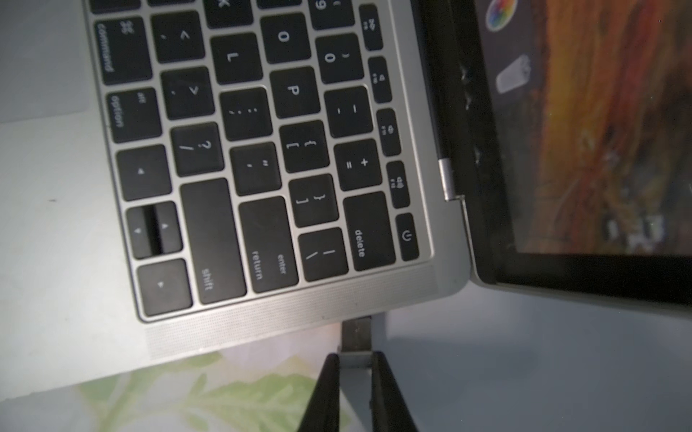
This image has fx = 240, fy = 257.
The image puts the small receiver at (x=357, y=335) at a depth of nine centimetres.
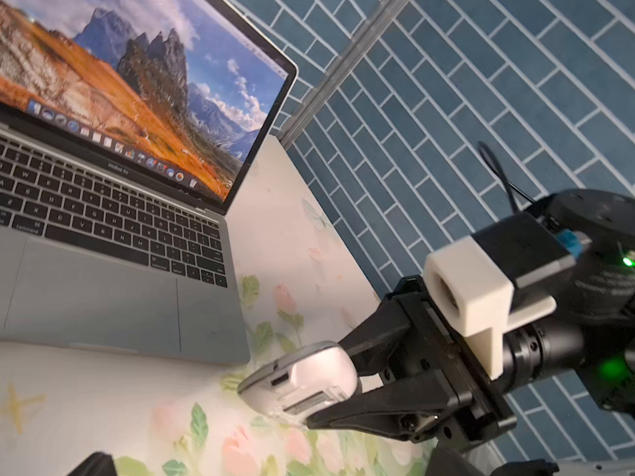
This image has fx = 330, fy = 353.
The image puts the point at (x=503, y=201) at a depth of sixty-six centimetres.
